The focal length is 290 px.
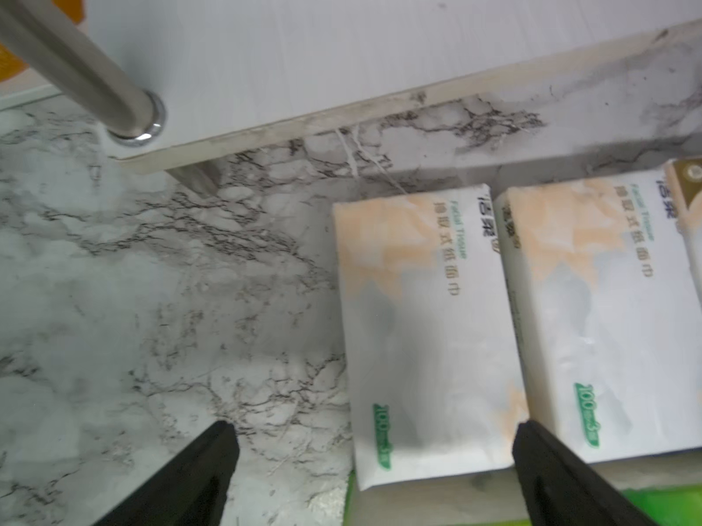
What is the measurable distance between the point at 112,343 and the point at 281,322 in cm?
11.2

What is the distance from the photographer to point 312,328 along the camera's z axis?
198 mm

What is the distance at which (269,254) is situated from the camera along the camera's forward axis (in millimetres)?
208

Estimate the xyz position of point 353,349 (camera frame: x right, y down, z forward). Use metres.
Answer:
(0.002, 0.039, 0.142)

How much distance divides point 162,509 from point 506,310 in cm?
14.1

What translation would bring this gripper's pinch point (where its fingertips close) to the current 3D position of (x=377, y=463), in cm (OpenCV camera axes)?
(0.7, 3.4, 3.8)

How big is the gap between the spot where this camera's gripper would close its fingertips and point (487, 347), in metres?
0.07

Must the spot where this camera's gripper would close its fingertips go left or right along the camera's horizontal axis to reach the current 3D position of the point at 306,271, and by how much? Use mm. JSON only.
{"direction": "left", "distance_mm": 35}

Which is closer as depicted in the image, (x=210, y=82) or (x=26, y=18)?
(x=26, y=18)

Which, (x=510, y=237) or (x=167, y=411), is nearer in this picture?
(x=510, y=237)

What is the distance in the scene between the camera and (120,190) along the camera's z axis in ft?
0.73

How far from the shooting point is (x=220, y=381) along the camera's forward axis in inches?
7.72

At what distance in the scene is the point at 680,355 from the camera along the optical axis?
12.9 cm

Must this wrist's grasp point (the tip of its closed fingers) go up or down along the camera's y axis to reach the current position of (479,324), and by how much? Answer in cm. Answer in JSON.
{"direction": "up", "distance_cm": 2.4}

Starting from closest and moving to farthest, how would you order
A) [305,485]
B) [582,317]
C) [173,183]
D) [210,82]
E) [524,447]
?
[524,447], [582,317], [210,82], [305,485], [173,183]

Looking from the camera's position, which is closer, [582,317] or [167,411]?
[582,317]

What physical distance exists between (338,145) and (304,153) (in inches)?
1.01

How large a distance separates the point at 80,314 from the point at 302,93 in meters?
0.20

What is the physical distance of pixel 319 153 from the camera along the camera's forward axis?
0.22 m

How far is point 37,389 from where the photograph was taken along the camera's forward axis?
20.2cm

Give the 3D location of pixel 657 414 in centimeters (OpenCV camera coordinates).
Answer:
(14.0, 6.5, 12.6)

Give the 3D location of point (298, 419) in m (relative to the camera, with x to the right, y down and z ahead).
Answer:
(-0.033, 0.094, 0.189)

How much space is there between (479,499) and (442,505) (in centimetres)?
1.8

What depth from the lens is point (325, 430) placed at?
187 millimetres

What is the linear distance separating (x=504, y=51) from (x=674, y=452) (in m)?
0.21

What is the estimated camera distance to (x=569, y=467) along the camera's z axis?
6.8cm

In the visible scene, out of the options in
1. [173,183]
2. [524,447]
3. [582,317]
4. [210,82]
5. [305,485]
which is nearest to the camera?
[524,447]
